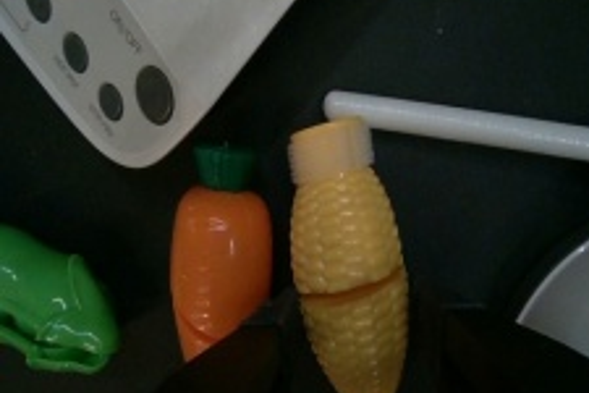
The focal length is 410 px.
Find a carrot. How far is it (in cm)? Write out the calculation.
Location: (221, 273)
Opposite edges: (171, 254), (270, 254)
Size in the image = 270 − 171 = 99 px
Physical size ≈ 3.3 cm
Distance from the camera = focal length × physical size / size in the image = 410 × 3.3 / 99 = 13.7 cm
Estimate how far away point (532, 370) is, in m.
0.083
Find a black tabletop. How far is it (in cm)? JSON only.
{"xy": [577, 24], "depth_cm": 14.8}
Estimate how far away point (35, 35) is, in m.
0.131
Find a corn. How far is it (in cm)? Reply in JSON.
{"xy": [349, 260], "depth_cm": 13.0}
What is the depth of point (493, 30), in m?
0.150
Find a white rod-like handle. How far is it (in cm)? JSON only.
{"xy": [511, 129], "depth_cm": 14.4}
